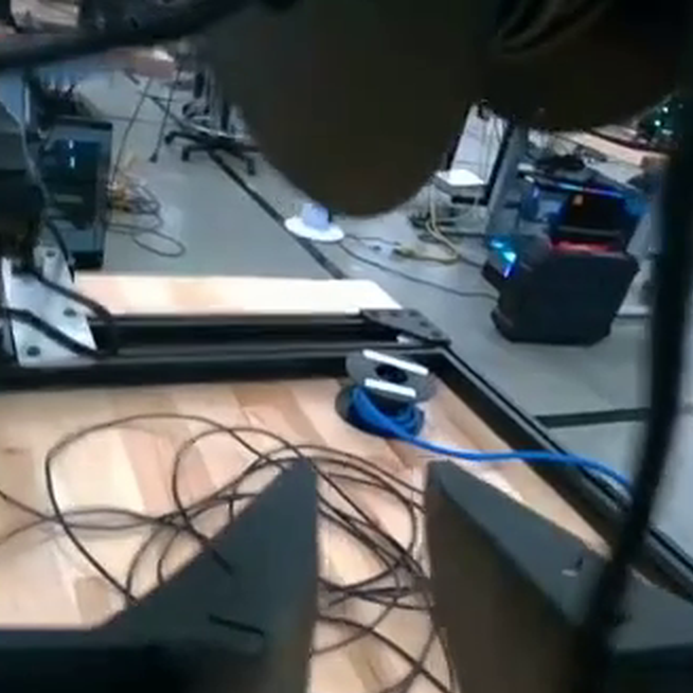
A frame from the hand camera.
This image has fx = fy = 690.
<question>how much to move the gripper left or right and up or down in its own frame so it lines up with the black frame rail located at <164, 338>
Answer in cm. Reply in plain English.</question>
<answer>The in-plane displacement from the gripper axis to the black frame rail located at <164, 338> amounts to 12.0 cm left and 9.7 cm down.</answer>
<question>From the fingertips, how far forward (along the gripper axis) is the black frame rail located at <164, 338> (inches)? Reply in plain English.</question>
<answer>Depth-wise, along the approach, the black frame rail located at <164, 338> lies in front of the fingers by 15.5 in.</answer>
